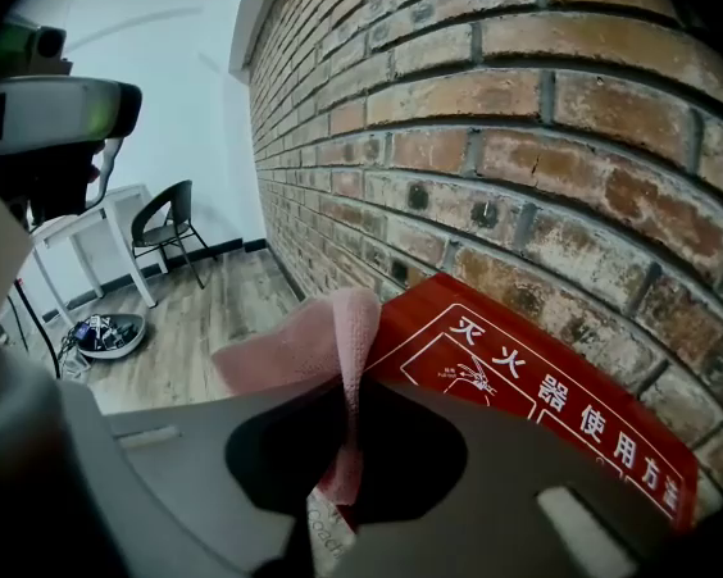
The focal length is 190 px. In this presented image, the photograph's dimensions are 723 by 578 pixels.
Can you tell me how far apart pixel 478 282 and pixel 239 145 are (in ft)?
5.637

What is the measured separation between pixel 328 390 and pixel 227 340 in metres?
0.921

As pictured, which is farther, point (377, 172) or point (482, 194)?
point (377, 172)

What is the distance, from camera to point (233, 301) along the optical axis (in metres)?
0.976

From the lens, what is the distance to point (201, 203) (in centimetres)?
116.9

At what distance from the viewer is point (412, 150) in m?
0.203

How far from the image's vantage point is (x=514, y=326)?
0.138m

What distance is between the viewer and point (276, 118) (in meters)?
0.549

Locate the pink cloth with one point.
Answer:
(291, 346)

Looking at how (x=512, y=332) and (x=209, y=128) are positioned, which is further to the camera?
(x=209, y=128)

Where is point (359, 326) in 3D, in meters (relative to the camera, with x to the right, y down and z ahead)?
(-0.001, 0.020, 0.102)

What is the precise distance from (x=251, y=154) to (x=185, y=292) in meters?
1.117

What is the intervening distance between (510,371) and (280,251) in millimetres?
1227

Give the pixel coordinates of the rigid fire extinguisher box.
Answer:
(546,410)

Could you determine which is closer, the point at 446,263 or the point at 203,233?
the point at 446,263

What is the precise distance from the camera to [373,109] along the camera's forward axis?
8.56 inches

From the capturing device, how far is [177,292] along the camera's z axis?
1009mm

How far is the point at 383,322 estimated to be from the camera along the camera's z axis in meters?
0.153

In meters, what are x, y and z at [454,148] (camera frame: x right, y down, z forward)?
(0.098, -0.145, 0.162)
